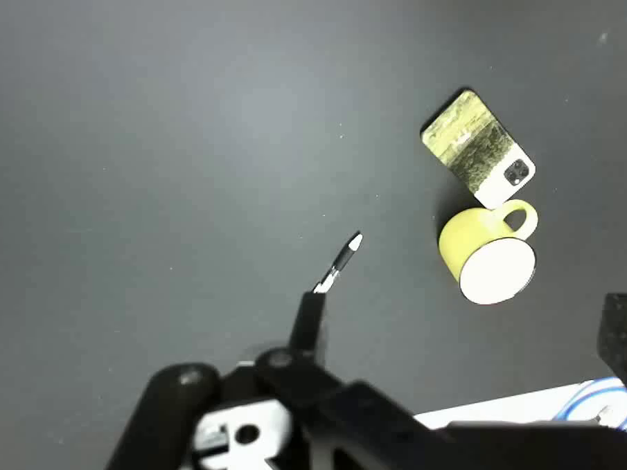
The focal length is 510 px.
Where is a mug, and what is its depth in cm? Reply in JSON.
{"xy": [488, 253], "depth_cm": 57.0}
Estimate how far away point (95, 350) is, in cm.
61.3
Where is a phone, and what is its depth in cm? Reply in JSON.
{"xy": [466, 137], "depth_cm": 57.2}
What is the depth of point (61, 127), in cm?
46.9
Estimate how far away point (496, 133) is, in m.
0.578
